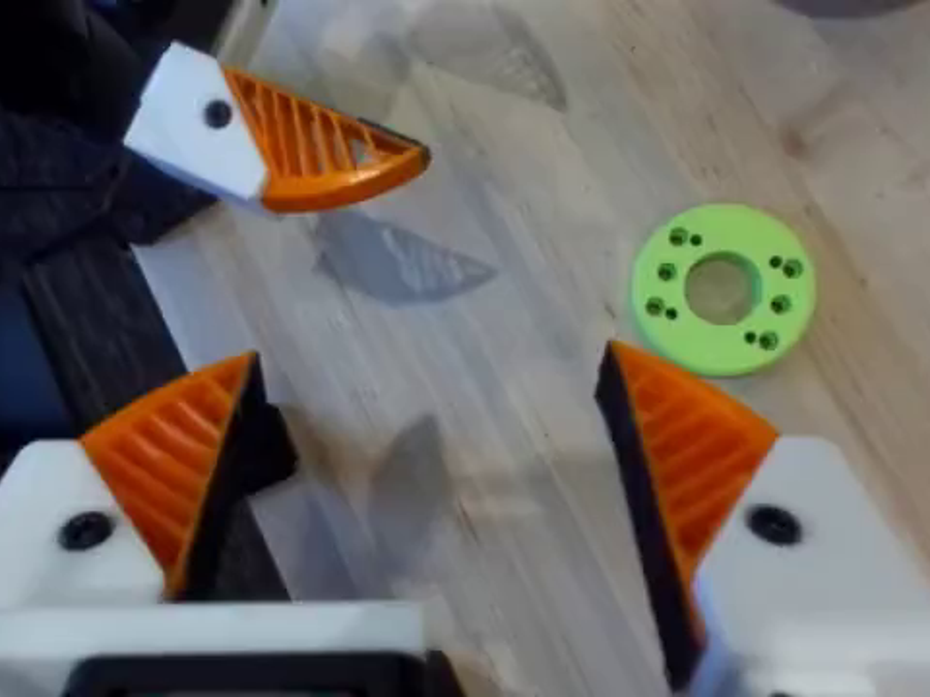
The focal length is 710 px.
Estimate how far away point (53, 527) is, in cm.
11.7
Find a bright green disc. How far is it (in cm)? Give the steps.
Position in the image: (723, 231)
Edge pixels: (632, 289), (814, 289)
Apparent size = 814 - 632 = 182 px
True size ~ 8.8 cm
Distance from the camera = focal length * true size / apparent size = 710 * 8.8 / 182 = 34.3 cm
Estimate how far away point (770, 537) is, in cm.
11.7
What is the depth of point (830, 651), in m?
0.10
